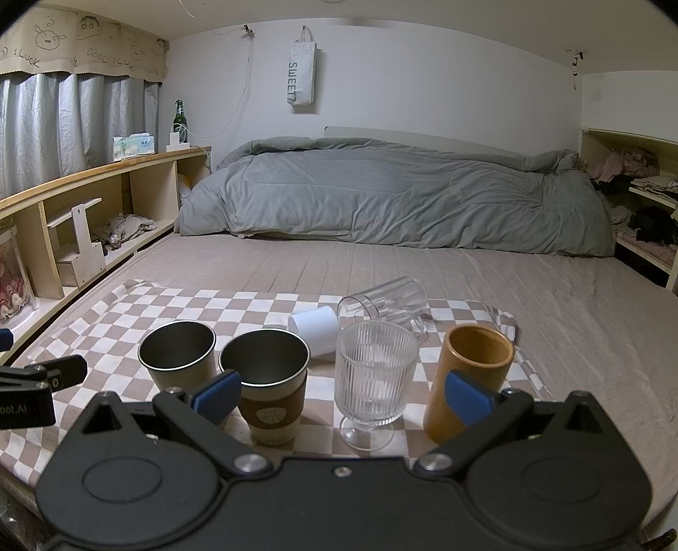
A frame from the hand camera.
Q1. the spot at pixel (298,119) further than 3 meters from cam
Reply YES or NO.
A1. NO

